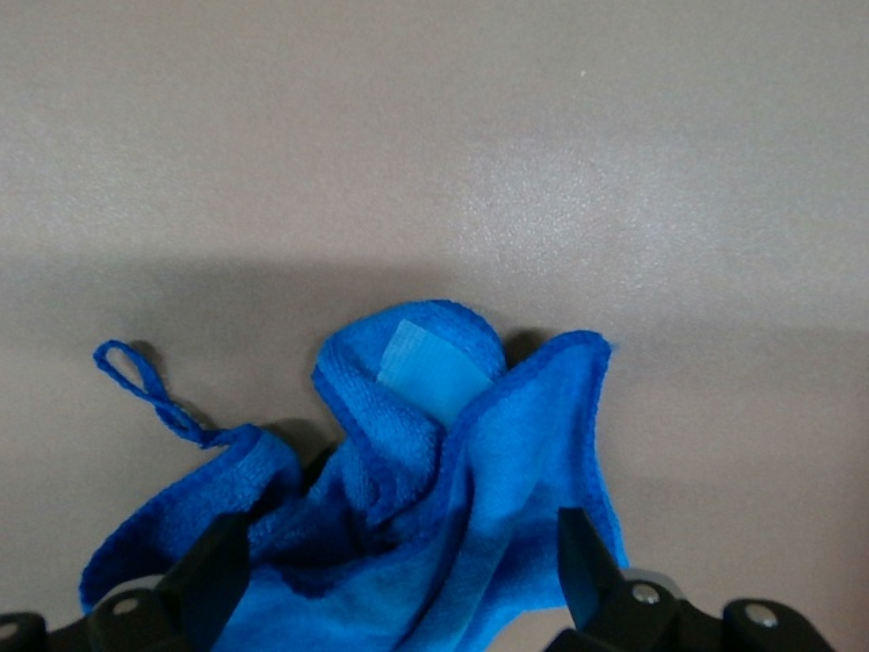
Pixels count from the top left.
Check the distance from my fingertips to the wadded bright blue cloth at (417, 544). In centimeters, please.
Answer:
2.2 centimetres
